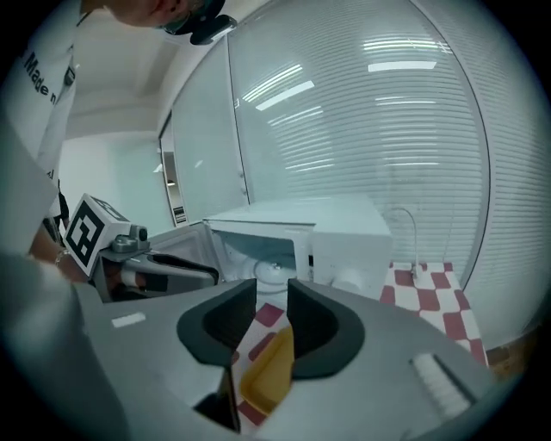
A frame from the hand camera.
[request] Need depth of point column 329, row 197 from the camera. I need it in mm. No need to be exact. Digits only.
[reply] 455
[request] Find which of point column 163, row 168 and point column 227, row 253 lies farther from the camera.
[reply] point column 163, row 168
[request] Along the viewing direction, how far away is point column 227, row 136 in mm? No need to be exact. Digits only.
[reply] 713
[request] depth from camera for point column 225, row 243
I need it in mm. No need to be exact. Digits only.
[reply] 435
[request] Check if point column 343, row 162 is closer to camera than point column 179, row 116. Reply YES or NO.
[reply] YES
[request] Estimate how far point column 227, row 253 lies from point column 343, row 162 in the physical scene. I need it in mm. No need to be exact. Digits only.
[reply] 544
